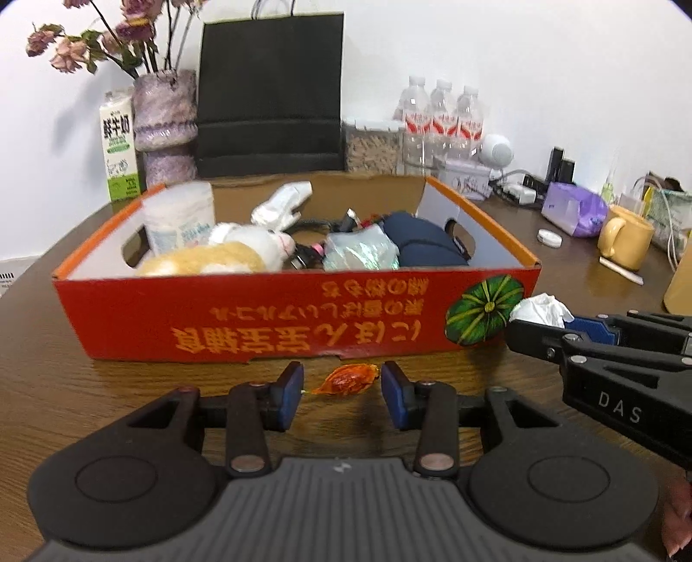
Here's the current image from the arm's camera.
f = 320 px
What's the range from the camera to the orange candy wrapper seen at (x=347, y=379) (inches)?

about 7.0 inches

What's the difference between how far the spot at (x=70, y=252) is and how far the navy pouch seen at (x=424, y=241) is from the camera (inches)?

about 3.2 inches

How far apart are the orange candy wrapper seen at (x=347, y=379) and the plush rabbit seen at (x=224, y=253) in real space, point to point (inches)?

about 4.4 inches

